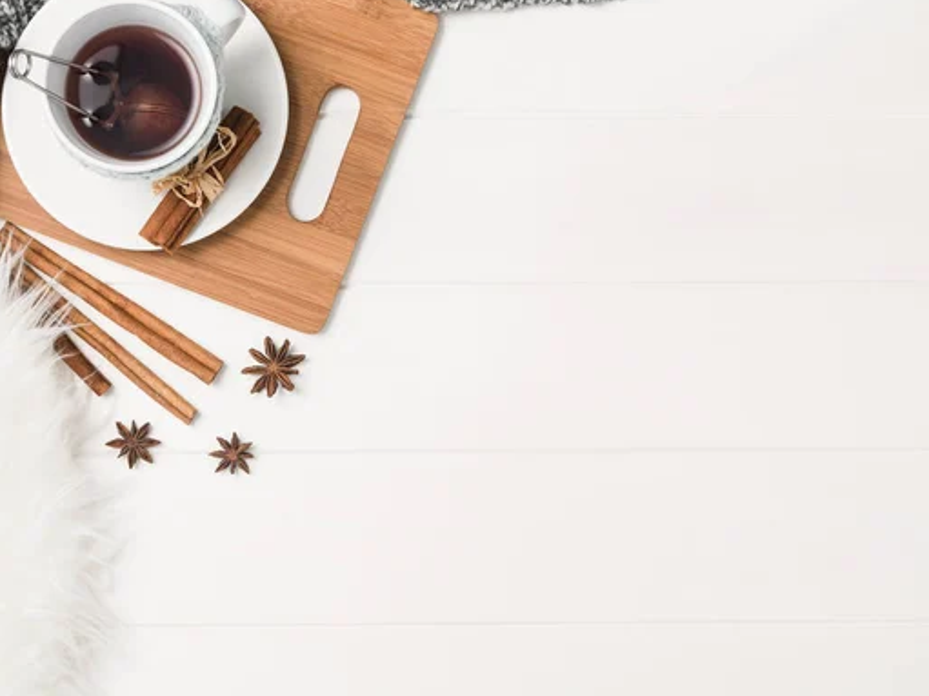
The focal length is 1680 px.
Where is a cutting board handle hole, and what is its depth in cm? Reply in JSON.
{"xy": [324, 153], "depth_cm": 93.6}
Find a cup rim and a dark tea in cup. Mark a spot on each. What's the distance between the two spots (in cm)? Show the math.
Cup rim: at (200, 117), depth ≈ 85.6 cm
Dark tea in cup: at (133, 93), depth ≈ 86.8 cm
Gap across the image ≈ 3.8 cm
Depth gap = 86.8 - 85.6 = 1.2 cm
Total distance = sqrt(gap across the image^2 + depth gap^2) = sqrt(3.8^2 + 1.2^2) = 4.0 cm
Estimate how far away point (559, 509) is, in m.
0.963
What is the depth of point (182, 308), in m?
0.942
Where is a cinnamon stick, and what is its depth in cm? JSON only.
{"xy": [115, 306], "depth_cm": 93.4}
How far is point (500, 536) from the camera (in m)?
0.963
